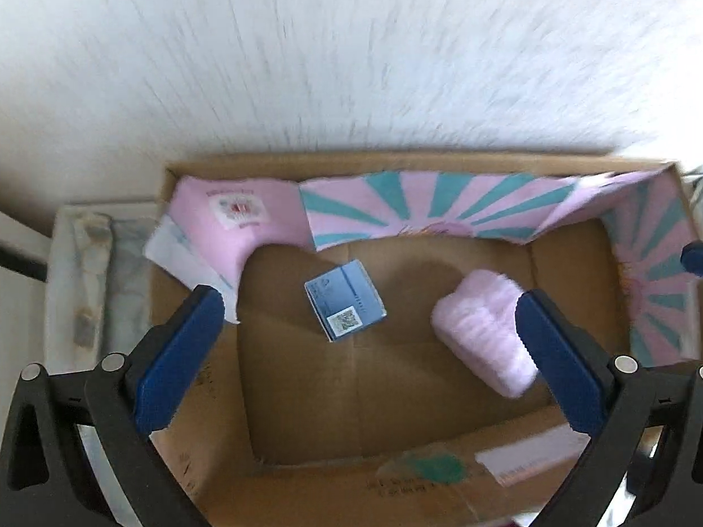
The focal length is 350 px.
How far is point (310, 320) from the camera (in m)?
0.225
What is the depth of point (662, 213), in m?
0.195
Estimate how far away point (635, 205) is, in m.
0.221
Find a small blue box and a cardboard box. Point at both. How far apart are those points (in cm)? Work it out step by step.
Small blue box: at (346, 300), depth ~ 21.4 cm
Cardboard box: at (315, 472), depth ~ 18.1 cm
Gap across the image ~ 11.7 cm
Depth gap = 21.4 - 18.1 = 3.3 cm
Total distance = sqrt(gap across the image**2 + depth gap**2) = sqrt(11.7**2 + 3.3**2) = 12.2 cm
